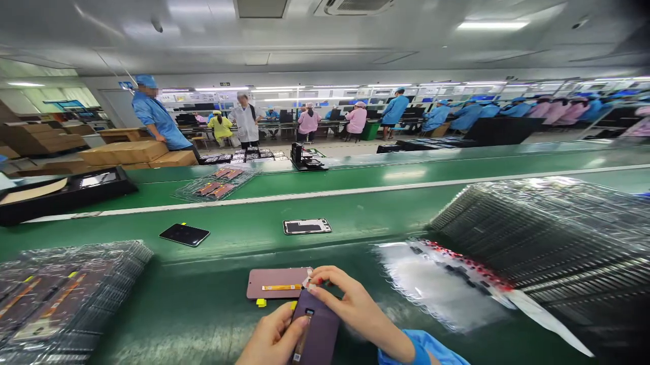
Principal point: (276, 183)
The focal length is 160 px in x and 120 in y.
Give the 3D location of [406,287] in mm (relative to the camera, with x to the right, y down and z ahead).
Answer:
(302, 321, 371)

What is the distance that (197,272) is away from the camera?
0.412 metres

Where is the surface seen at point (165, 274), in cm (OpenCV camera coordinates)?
(-28.6, 31.0, 40.8)

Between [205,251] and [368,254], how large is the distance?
47.5 cm

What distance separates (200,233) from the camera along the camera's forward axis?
557 mm

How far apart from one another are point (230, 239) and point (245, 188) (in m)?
0.379

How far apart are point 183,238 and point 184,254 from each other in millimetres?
81

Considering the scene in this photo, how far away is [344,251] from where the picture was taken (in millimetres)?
460

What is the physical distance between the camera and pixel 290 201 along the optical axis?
711 mm

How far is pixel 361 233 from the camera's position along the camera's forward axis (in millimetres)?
528

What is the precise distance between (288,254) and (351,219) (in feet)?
0.977

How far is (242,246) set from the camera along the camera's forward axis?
0.496 metres

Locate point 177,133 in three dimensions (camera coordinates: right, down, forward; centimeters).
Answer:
(-140.6, -94.4, 225.4)

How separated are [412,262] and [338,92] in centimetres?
498.7

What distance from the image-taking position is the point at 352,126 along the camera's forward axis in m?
4.254

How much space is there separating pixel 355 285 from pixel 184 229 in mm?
559

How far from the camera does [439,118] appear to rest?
177.49 inches

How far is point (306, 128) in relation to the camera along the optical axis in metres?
3.733
